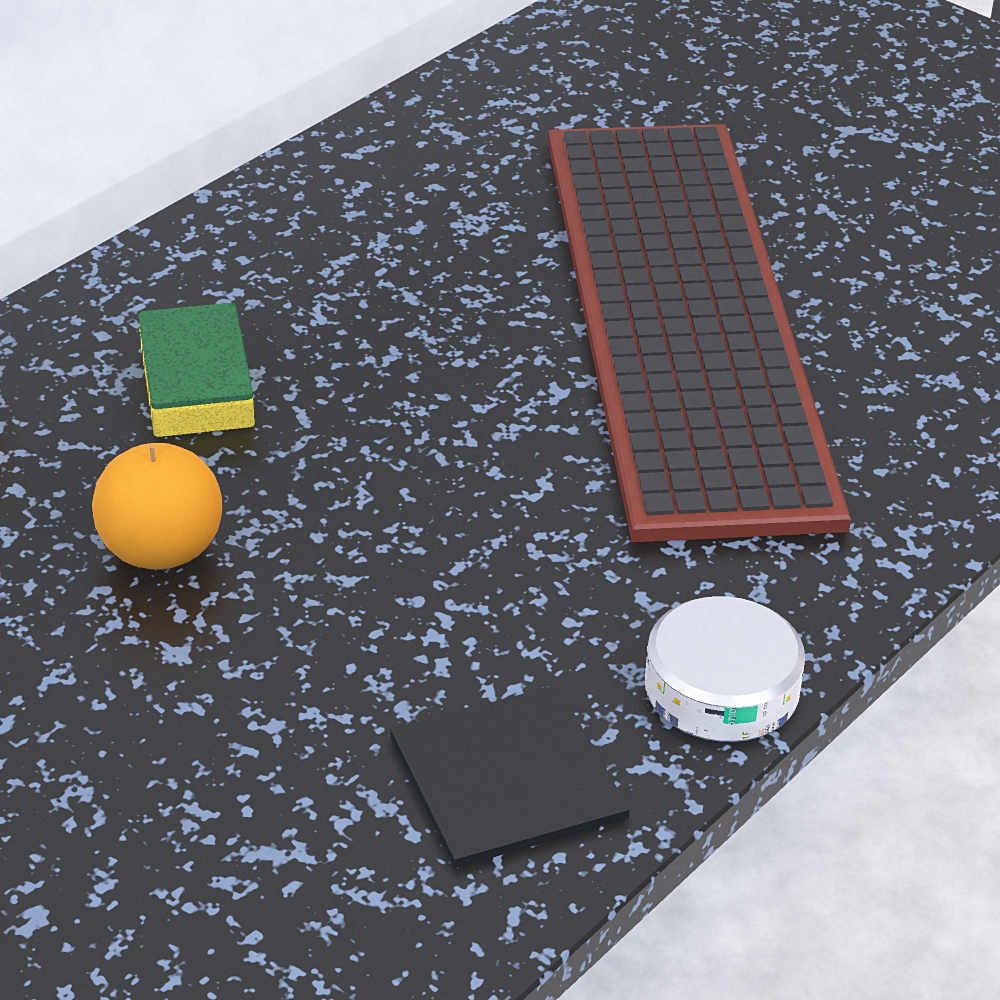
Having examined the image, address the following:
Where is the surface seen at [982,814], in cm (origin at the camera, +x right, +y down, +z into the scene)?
(47.2, 30.8, 234.9)

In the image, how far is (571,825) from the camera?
48.58 inches

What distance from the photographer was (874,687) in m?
1.345

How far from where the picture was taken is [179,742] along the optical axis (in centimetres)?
128.1

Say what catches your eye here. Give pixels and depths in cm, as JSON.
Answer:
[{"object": "sponge", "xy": [196, 369], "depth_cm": 147.9}, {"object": "keyboard", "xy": [691, 339], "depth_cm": 153.4}]

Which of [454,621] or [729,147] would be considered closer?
[454,621]

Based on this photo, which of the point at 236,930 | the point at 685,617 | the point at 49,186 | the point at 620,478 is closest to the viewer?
the point at 236,930

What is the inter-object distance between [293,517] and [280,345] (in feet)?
0.554

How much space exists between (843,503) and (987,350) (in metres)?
0.207

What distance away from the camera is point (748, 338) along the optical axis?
5.042ft

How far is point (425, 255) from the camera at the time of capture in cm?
162.7

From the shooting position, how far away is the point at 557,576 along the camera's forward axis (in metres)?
1.387

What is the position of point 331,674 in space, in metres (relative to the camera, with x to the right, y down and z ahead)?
(-0.093, 0.096, 1.322)

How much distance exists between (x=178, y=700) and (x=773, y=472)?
384 mm

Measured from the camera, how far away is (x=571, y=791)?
1252 millimetres

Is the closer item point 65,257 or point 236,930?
point 236,930

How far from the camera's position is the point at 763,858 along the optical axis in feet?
7.544

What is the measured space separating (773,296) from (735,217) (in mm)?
89
